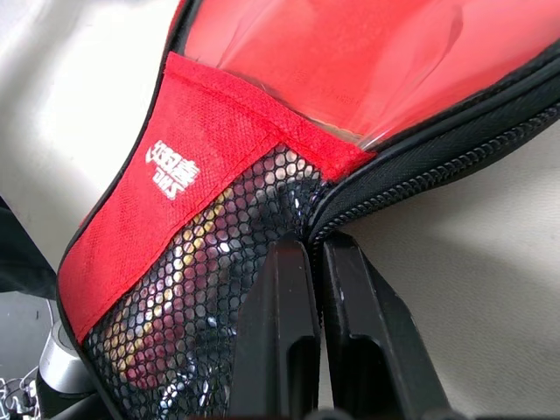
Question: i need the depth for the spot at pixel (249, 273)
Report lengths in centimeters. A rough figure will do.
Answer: 10 centimetres

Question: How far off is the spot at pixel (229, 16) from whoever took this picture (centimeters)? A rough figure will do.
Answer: 14 centimetres

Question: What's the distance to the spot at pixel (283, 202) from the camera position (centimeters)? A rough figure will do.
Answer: 9 centimetres

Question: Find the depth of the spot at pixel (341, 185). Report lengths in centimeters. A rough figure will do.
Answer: 8 centimetres

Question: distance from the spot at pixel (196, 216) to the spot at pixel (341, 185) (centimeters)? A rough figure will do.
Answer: 5 centimetres

